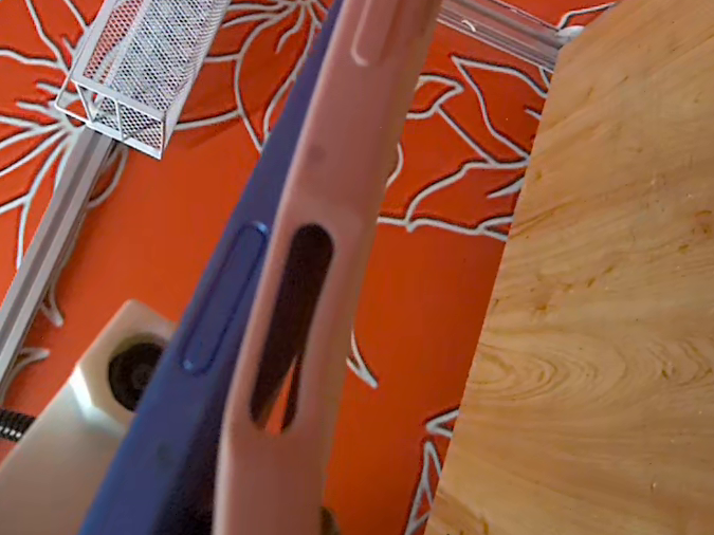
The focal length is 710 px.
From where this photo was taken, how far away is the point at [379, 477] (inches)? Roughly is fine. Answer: 30in
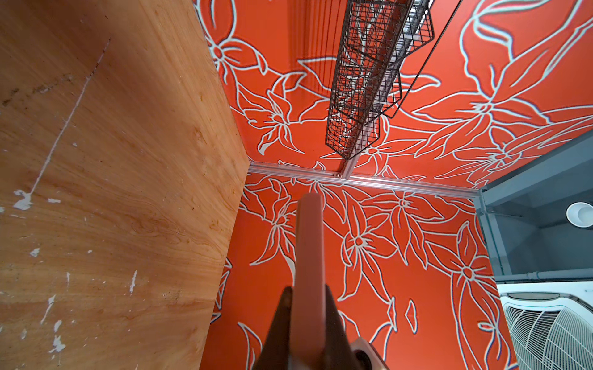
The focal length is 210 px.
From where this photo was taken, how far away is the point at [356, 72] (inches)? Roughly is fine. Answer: 19in
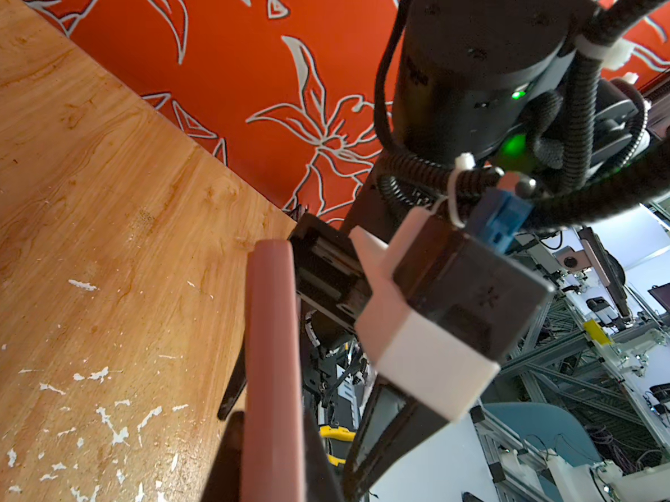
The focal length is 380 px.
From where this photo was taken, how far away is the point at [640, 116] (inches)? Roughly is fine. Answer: 9in
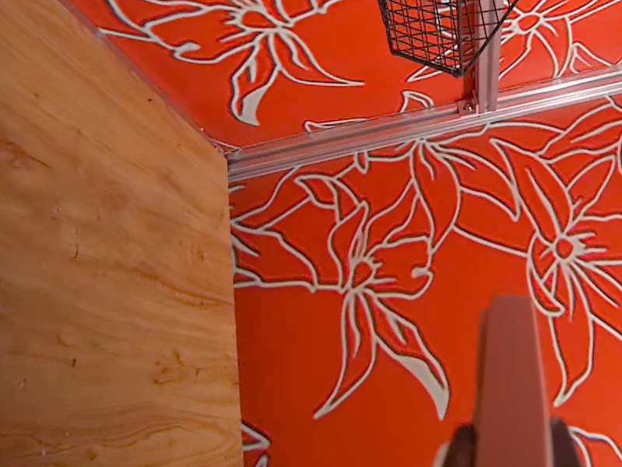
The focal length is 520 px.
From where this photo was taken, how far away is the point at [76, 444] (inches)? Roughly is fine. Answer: 18in
